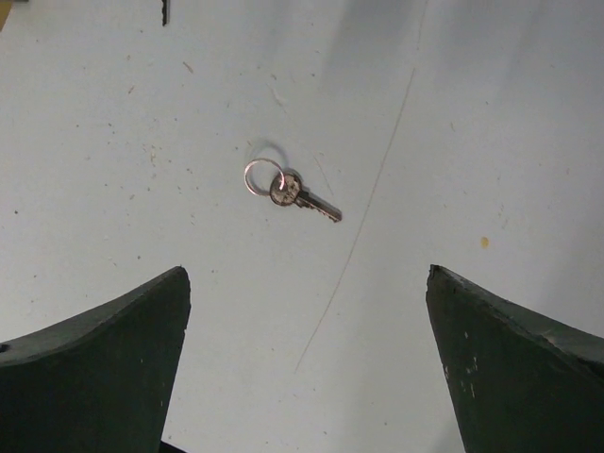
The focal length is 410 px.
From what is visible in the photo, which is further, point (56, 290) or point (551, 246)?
point (56, 290)

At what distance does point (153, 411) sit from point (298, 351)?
144mm

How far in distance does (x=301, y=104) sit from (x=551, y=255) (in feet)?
0.513

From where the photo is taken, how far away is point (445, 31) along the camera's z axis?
20.0 cm

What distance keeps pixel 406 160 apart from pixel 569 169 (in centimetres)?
8.2

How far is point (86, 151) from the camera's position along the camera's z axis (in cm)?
24.7

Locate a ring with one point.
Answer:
(246, 179)

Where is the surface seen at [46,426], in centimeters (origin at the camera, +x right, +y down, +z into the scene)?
(-4.3, 3.4, 6.9)

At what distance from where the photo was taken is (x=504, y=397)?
3.51 inches

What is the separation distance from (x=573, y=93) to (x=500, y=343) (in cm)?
16.5

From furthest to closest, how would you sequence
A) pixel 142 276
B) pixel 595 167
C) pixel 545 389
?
1. pixel 142 276
2. pixel 595 167
3. pixel 545 389

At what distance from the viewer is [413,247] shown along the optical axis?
0.225 metres

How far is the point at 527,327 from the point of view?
0.087 meters

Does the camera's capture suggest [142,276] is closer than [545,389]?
No

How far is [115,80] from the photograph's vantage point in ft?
0.771

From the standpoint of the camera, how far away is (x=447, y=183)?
0.705ft

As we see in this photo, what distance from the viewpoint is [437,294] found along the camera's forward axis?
13.6 centimetres

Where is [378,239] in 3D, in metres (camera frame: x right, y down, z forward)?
(0.043, 0.007, 0.227)
